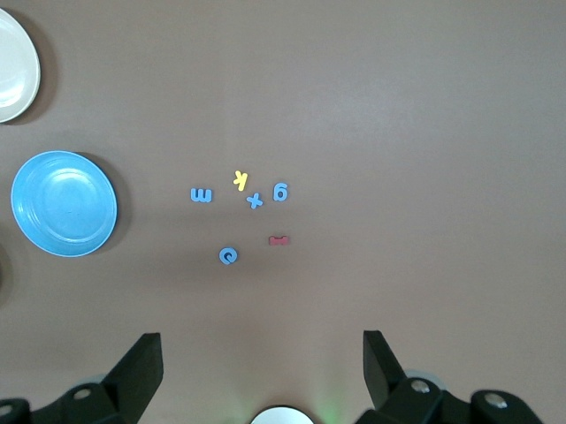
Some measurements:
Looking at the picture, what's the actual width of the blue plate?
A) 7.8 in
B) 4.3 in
A) 7.8 in
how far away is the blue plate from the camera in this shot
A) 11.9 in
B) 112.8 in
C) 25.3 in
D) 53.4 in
C) 25.3 in
